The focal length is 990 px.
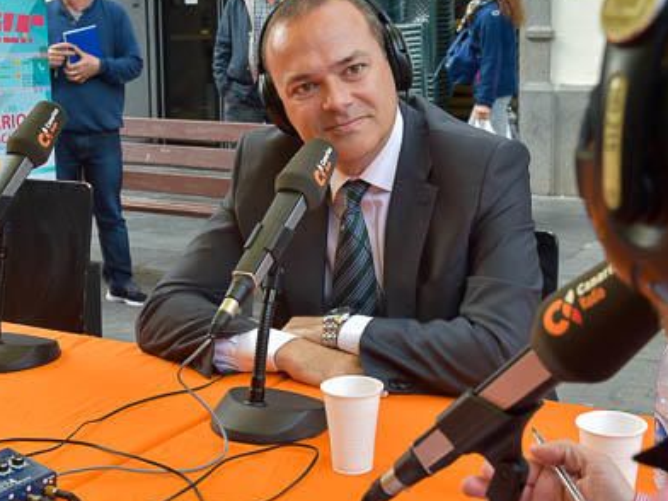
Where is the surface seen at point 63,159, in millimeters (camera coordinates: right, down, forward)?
(-1456, -494, 5360)

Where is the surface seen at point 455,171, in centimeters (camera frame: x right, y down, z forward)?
(28, -18, 225)

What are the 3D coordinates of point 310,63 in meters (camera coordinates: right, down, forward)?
(-0.05, -0.42, 2.20)

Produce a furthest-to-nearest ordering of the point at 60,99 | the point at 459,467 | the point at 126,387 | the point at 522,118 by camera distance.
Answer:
the point at 522,118
the point at 60,99
the point at 126,387
the point at 459,467

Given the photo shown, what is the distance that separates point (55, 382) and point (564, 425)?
1041mm

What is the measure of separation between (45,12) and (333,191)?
361 cm

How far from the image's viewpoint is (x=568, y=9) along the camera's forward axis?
7517 millimetres

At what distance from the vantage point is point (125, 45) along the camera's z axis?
5519mm

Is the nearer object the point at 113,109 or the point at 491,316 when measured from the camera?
the point at 491,316

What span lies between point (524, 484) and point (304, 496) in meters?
0.57

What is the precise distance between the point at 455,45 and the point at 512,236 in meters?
5.46

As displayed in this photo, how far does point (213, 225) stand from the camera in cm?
250

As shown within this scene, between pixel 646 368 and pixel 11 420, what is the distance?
294 centimetres

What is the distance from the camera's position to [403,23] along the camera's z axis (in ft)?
28.2

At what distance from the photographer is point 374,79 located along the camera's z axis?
224 centimetres

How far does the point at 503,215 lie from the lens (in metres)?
2.22

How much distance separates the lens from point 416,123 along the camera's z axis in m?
2.35

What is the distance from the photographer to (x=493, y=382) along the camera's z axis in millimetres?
997

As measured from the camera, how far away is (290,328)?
2.17 metres

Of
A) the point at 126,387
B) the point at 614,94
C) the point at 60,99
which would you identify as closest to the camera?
the point at 614,94

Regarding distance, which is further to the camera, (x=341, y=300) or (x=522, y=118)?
(x=522, y=118)

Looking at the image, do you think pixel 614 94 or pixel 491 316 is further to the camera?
pixel 491 316

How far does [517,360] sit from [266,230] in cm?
72
